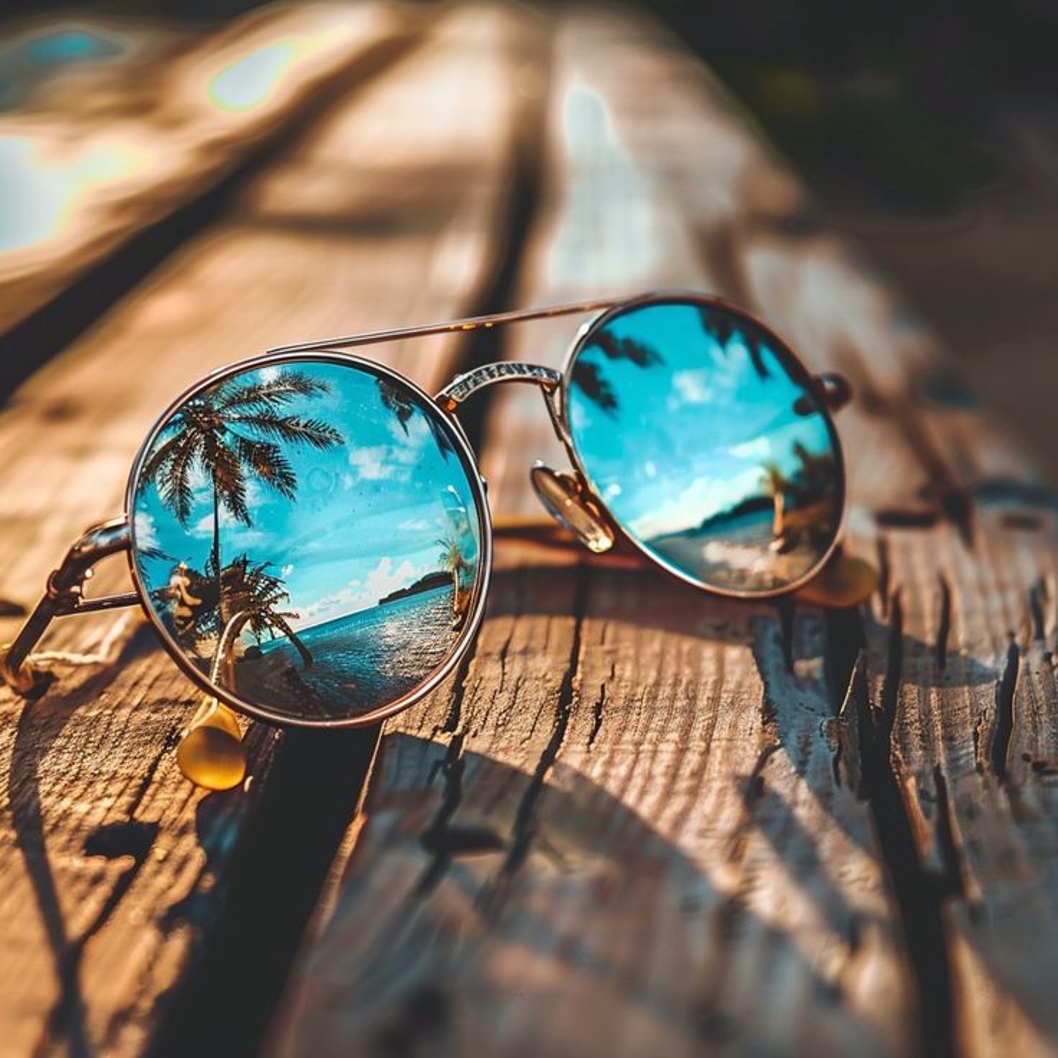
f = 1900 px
<question>What's the distance from my viewpoint to the sunglasses lens seen at column 311, row 539?</question>
<answer>254 millimetres.</answer>
<question>What's the depth of the lens rim seen at column 482, row 531 in this frame?</question>
<answer>268 millimetres.</answer>
<question>Need depth of the spot at pixel column 693, row 710 from the camera.</question>
<answer>252 millimetres.</answer>
<question>Tell me the distance from the viewpoint to the spot at pixel column 526, row 424.</question>
<answer>349 millimetres.</answer>
